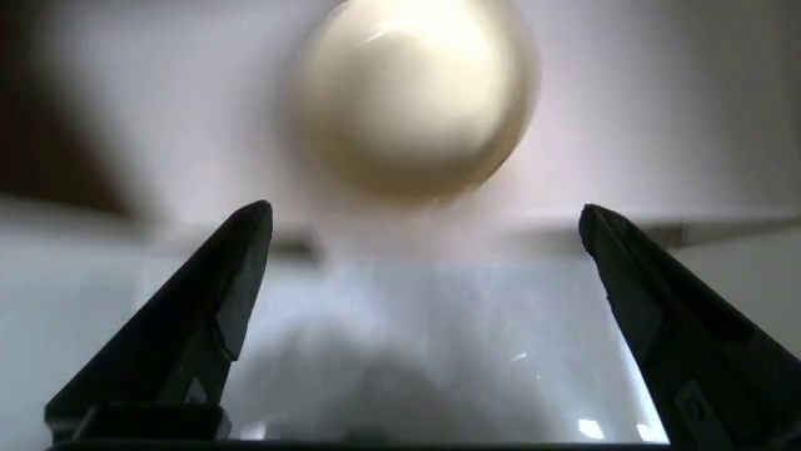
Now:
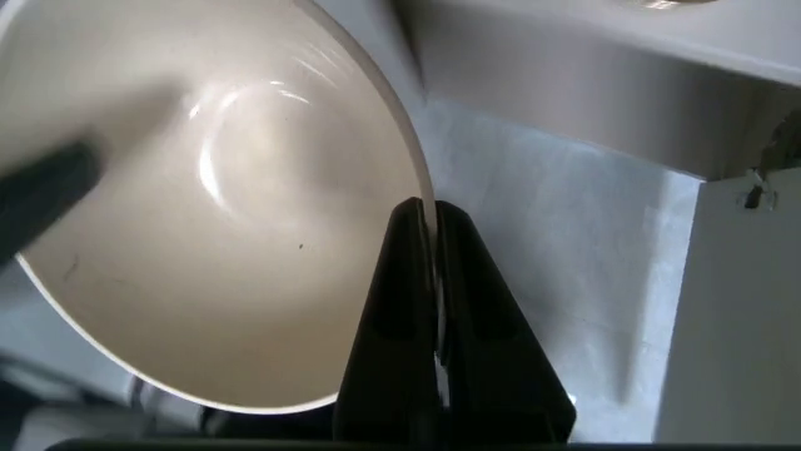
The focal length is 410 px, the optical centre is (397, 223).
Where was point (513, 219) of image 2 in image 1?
[466, 350]
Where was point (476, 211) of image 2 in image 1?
[426, 352]
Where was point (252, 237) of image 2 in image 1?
out of view
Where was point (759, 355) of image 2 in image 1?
out of view
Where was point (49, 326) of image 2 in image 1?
out of view
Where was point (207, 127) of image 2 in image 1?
out of view
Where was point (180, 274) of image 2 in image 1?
out of view
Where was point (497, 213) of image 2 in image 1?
[447, 348]
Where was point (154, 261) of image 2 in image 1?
out of view
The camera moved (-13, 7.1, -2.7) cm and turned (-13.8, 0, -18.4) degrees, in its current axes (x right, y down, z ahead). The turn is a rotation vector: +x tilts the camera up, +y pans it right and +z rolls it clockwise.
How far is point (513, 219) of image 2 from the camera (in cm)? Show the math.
Same point in image 1: (466, 350)
Lens distortion: small
With the camera's turn undone = (466, 350) rotated by (13.8, 0, 18.4) degrees = (436, 263)
Disparity in x = 436 - 513 = -77 px
Pixels from centre = 436 - 397 = 39 px
Depth = (focal length * move right - pixels from centre * move ahead) / disparity = (410 * (-13) - 39 * (-2.7)) / (-77) = (-5330 - (-105.3)) / (-77) = -5224.7 / (-77) = 67.9 cm
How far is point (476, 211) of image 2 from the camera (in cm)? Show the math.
Same point in image 1: (426, 352)
Lens distortion: small
With the camera's turn undone = (426, 352) rotated by (13.8, 0, 18.4) degrees = (400, 253)
Disparity in x = 400 - 476 = -76 px
Pixels from centre = 400 - 397 = 3 px
Depth = (focal length * move right - pixels from centre * move ahead) / disparity = (410 * (-13) - 3 * (-2.7)) / (-76) = (-5330 - (-8.1)) / (-76) = -5321.9 / (-76) = 70.0 cm
